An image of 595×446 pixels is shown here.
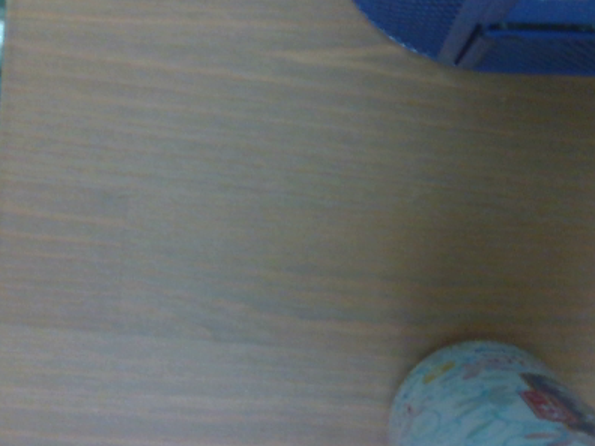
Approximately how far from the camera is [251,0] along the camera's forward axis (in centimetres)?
28.2

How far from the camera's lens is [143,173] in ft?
0.941

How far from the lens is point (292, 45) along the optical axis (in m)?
0.282

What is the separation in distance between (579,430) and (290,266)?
127 millimetres

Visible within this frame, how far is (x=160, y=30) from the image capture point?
0.932 ft

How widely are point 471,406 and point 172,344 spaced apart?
11.4cm

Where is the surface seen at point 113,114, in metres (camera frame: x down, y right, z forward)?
(-0.034, -0.057, 0.286)

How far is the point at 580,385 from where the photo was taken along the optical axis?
0.282 meters

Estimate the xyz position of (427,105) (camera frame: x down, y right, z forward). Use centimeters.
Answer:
(-3.6, 4.0, 28.0)

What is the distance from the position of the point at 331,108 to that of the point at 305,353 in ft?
0.254

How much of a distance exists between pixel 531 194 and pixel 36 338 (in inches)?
6.35

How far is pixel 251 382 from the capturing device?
288 mm

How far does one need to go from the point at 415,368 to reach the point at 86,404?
10.5 cm

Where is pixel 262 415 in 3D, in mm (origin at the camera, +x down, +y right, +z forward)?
(61, -11, 289)

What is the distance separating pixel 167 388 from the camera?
29.0cm

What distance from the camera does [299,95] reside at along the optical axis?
0.927ft

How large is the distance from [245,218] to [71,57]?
74mm

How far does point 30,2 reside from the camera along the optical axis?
286mm
